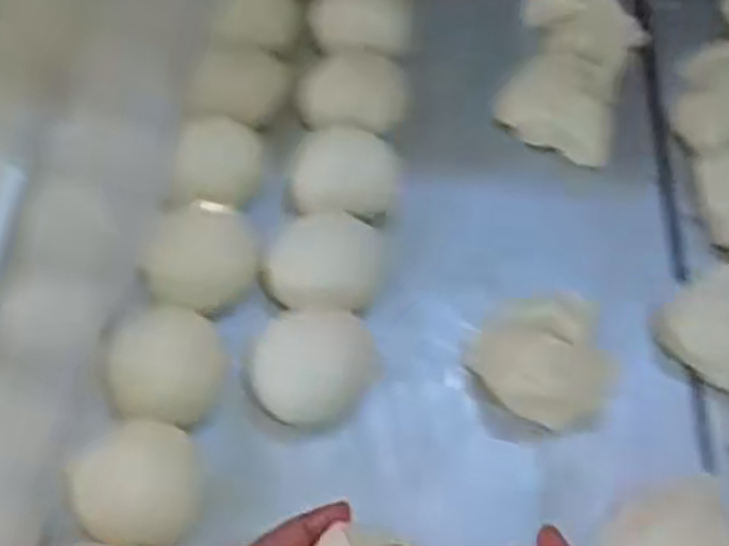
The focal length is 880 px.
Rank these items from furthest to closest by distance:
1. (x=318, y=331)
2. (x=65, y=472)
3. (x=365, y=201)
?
(x=365, y=201) > (x=318, y=331) > (x=65, y=472)

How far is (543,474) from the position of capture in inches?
25.33

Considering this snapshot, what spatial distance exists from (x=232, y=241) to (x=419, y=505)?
24.9cm

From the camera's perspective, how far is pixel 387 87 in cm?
81.5

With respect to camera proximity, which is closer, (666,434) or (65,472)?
(65,472)

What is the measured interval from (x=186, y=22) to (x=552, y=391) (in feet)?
1.51

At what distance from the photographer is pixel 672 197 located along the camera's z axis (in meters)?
0.78

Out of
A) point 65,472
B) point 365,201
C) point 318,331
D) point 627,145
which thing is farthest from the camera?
point 627,145

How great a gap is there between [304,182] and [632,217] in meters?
0.29

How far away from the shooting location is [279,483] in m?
0.61

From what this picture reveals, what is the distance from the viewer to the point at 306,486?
61.2 cm

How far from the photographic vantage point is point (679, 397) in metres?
0.66

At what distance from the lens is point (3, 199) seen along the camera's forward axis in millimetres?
678

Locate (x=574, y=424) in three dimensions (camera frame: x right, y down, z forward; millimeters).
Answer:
(149, 107, 627)

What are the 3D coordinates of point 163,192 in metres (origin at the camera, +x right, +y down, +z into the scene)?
(-0.164, -0.065, 0.707)

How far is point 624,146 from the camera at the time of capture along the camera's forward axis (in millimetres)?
803

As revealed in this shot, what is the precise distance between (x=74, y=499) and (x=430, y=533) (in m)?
0.24

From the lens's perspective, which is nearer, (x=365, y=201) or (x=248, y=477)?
(x=248, y=477)

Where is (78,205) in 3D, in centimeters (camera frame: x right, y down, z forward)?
(-22.5, -5.3, 68.3)

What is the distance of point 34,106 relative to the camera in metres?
0.73

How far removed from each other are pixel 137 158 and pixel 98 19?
0.514 ft

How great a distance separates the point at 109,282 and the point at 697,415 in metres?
0.45

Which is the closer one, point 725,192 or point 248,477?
point 248,477
